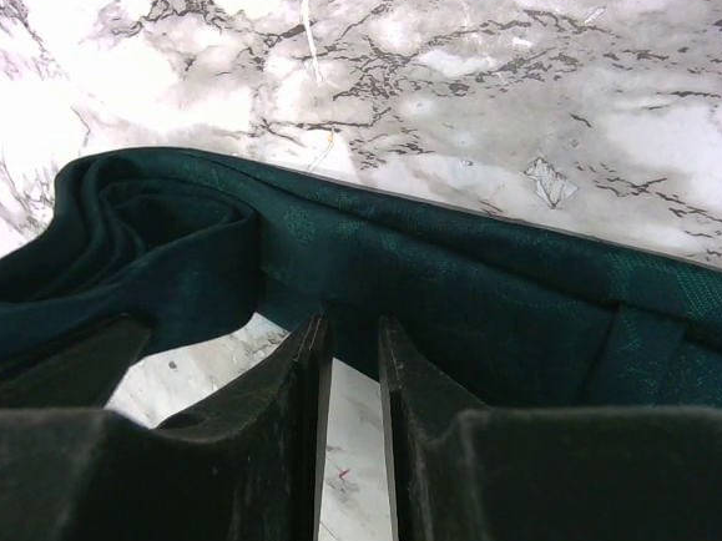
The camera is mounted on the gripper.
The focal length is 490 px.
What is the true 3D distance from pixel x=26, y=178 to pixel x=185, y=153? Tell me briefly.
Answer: Straight-line distance, pixel x=26, y=178 to pixel x=185, y=153: 16.6 centimetres.
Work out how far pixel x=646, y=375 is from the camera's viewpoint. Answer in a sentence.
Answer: Pixel x=646, y=375 has a depth from the camera of 10.3 centimetres.
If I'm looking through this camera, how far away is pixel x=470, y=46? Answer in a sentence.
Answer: Relative to the camera, pixel x=470, y=46 sits at a depth of 11.4 centimetres.
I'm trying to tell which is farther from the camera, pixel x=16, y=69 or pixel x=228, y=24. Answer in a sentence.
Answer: As for pixel x=16, y=69 and pixel x=228, y=24, the farther away is pixel x=16, y=69.
